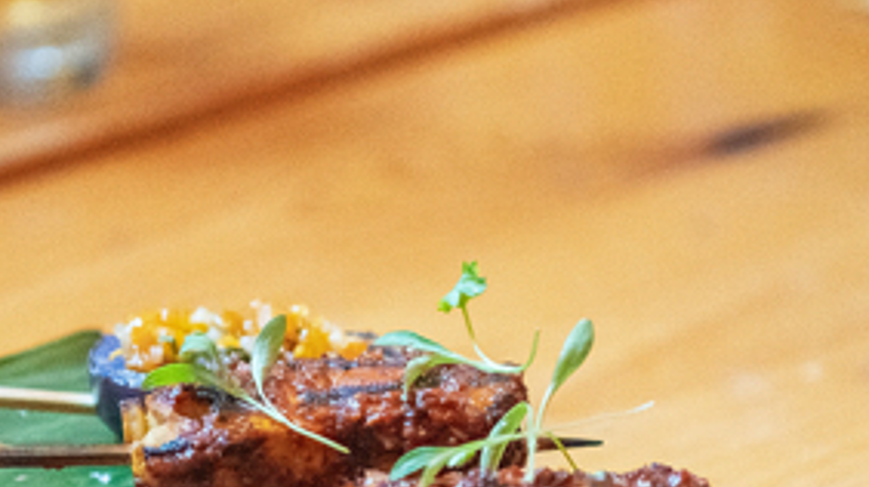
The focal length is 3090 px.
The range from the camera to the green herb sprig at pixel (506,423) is 56 cm.
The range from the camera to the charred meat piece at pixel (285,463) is 58 cm.
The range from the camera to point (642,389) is 72 cm.
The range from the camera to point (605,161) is 88 cm.
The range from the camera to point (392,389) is 59 cm.
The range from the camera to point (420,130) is 90 cm.
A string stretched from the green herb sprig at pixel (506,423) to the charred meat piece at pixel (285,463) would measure 5 cm.
